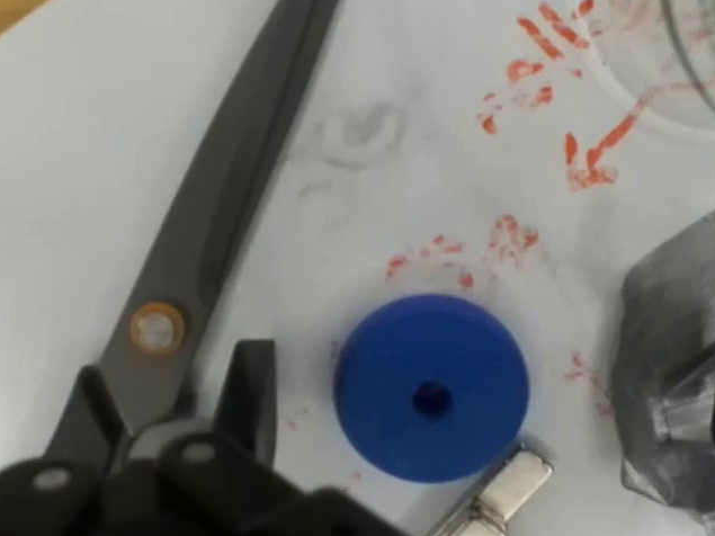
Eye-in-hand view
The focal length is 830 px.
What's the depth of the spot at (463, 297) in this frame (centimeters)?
16.3 centimeters
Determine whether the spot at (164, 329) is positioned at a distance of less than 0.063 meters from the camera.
no
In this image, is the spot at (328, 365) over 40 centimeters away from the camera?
no
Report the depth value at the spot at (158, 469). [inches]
4.4 inches
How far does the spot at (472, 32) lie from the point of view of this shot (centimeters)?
15.1 centimeters
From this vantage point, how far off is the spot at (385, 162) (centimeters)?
15.6 centimeters
